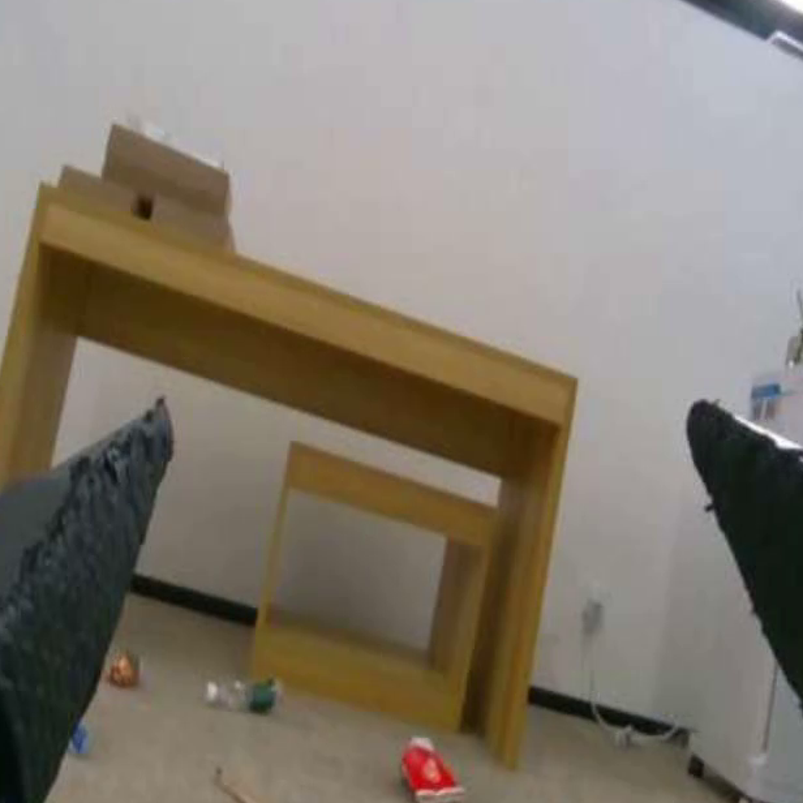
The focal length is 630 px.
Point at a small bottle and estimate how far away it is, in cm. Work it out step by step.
Pixel: (231, 695)
Opposite edges: (205, 696), (279, 696)
Size in the image = 279 − 205 = 74 px
Physical size ≈ 15.9 cm
Depth = focal length × physical size / size in the image = 630 × 15.9 / 74 = 135.4 cm
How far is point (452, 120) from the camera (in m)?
2.166
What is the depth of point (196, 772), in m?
1.072
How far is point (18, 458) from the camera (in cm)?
148.6
